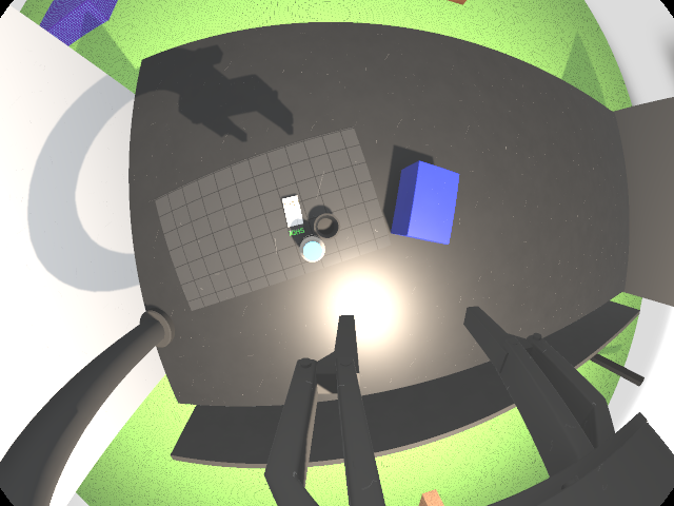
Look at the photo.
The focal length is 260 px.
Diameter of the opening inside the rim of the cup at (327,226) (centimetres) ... 4.1
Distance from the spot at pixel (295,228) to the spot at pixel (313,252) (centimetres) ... 9.2
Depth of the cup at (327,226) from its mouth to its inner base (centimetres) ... 3.1
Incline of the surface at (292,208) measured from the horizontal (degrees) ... 0
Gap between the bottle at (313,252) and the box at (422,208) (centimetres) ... 13.7
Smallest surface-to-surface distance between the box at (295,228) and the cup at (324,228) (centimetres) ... 1.9
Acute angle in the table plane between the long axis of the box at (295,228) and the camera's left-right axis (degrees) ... 78
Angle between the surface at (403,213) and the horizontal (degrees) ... 90
